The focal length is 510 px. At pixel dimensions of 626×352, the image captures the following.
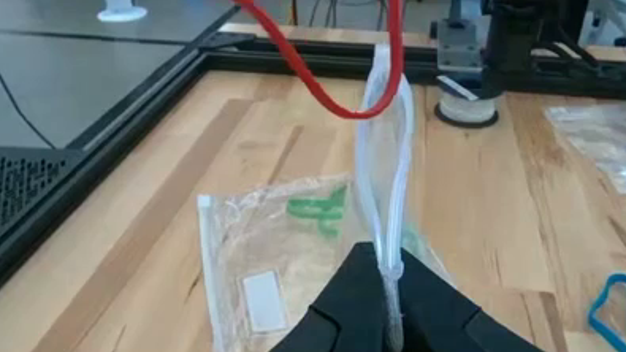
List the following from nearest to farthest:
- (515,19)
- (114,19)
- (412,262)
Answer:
(412,262) → (515,19) → (114,19)

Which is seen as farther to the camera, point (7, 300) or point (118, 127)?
point (118, 127)

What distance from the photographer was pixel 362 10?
309.2 centimetres

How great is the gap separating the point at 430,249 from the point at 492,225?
6.0cm

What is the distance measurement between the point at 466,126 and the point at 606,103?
175mm

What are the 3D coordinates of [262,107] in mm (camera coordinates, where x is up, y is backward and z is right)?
(74, -559, -54)

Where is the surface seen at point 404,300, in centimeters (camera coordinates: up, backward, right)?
(-1.9, -7.6, 1.4)

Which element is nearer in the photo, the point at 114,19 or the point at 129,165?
the point at 129,165

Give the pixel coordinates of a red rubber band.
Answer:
(297,61)

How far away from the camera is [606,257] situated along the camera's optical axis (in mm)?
354

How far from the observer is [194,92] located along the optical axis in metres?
0.593

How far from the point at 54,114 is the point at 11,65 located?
0.685 metres

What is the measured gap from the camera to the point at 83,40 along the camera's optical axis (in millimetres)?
2883

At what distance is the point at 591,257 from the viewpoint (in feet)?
1.162

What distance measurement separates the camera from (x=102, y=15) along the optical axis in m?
3.225

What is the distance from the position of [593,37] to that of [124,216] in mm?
3148

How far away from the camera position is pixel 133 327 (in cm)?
31.2

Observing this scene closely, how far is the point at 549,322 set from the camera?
30.8cm
